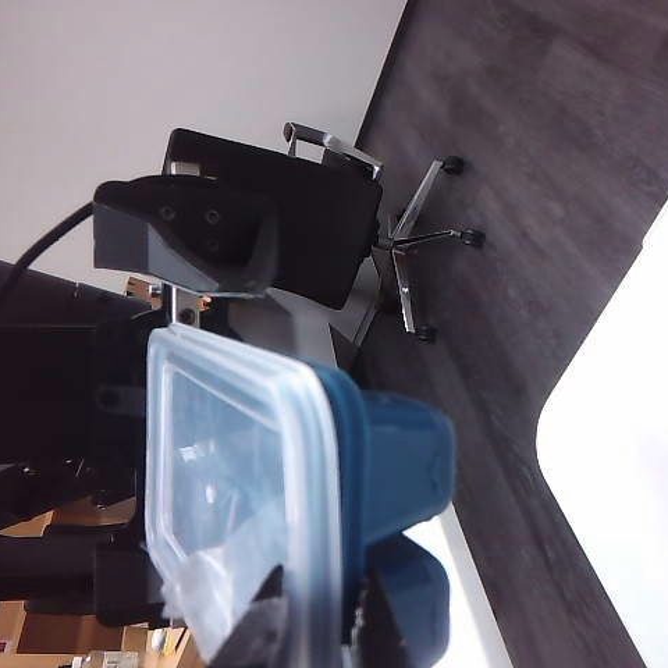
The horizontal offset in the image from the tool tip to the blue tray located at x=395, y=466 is 1.1 centimeters right.
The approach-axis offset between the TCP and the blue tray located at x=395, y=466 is 2.9 centimeters.
